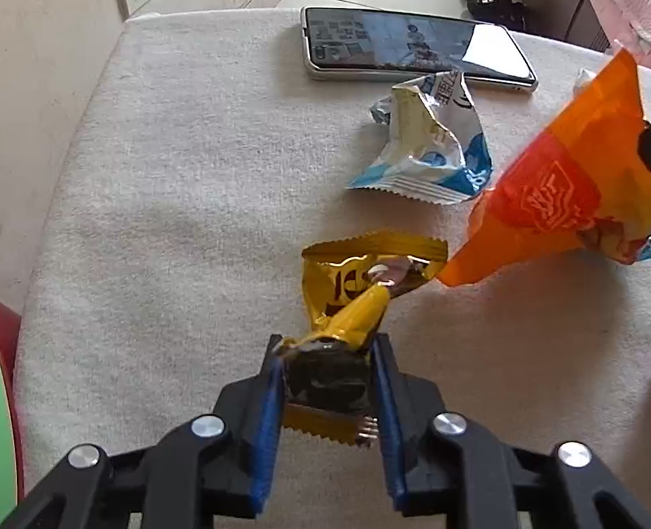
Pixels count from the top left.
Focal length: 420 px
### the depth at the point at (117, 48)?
roughly 23.6 centimeters

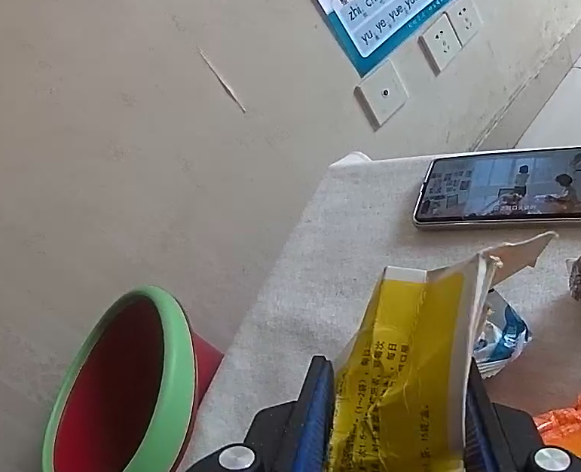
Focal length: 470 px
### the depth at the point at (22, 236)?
roughly 52.3 centimeters

